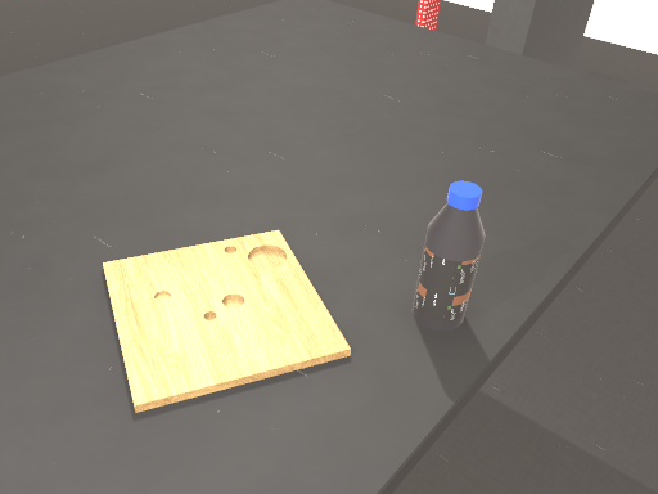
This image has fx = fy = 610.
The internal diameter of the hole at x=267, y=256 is 2 inches.
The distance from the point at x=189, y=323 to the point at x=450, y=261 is 10 inches.
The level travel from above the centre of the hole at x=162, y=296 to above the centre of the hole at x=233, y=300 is 3 inches.
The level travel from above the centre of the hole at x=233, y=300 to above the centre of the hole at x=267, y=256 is 3 inches.
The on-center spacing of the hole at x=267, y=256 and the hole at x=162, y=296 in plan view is 5 inches.
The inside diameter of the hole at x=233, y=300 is 1 inch.
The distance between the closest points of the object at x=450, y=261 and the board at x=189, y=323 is 3 inches.
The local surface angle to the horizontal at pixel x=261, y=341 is 0 deg.
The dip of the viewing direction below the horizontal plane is 36 deg.
